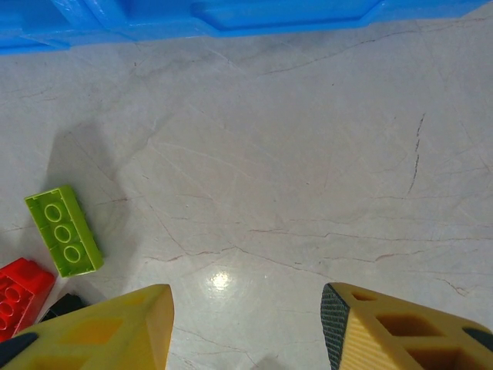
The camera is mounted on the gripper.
What is the real-world size of the lime-green lego at pixel (57, 213) at its longest, in mm?
63
What's the distance between the red lego at pixel (26, 284) and the lime-green lego at pixel (57, 213), in mm?
57
